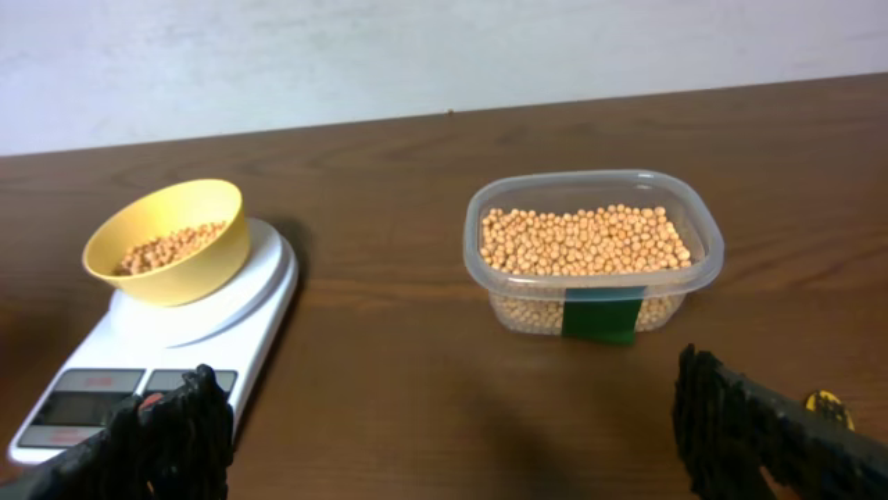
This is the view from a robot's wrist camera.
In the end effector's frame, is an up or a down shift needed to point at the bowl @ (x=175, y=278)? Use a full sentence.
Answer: For pointing at the bowl @ (x=175, y=278), the required vertical shift in the end effector's frame is down.
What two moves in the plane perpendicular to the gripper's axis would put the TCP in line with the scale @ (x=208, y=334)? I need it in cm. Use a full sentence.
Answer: To center the scale @ (x=208, y=334) on the tool axis, the gripper moves 17.1 cm left and 12.2 cm down.
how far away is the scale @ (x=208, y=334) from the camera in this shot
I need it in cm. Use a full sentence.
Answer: In this image, the depth of the scale @ (x=208, y=334) is roughly 32.8 cm.
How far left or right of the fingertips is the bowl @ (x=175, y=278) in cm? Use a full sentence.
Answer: Seen from the wrist camera, the bowl @ (x=175, y=278) is offset from the fingertips by 18.5 cm left.
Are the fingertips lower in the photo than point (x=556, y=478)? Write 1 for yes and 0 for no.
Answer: 0.
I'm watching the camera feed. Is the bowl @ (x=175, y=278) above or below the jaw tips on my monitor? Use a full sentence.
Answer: The bowl @ (x=175, y=278) appears above the jaw tips in the 2D image.
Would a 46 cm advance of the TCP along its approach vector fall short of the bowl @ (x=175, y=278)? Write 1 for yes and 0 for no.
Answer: 0
